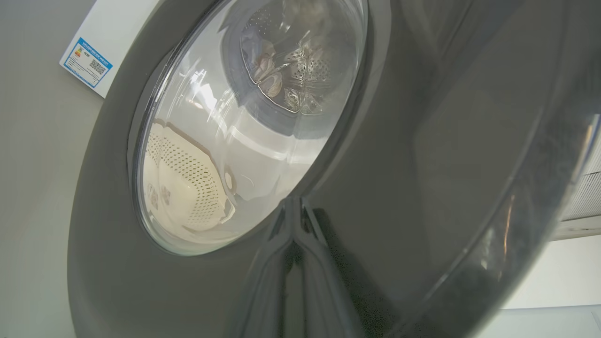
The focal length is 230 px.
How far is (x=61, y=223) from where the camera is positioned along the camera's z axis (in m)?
0.401

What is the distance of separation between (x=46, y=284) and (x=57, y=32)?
0.472 meters

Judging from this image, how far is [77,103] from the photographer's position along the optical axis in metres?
0.466

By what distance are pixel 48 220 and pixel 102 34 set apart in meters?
0.347

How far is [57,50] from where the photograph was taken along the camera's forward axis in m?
0.434

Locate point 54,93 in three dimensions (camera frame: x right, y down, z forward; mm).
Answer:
(-491, -141, 435)

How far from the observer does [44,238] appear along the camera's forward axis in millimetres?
375

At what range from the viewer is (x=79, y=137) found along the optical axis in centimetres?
45.7

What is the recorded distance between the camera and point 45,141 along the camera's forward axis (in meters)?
0.408

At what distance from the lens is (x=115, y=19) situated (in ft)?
1.192

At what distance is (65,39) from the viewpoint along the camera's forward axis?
418 mm

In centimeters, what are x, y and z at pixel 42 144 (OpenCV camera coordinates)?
(-47.8, -3.5, 40.4)

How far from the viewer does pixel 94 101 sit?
19.43 inches

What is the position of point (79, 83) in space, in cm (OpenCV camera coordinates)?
(-47.7, -17.4, 47.6)
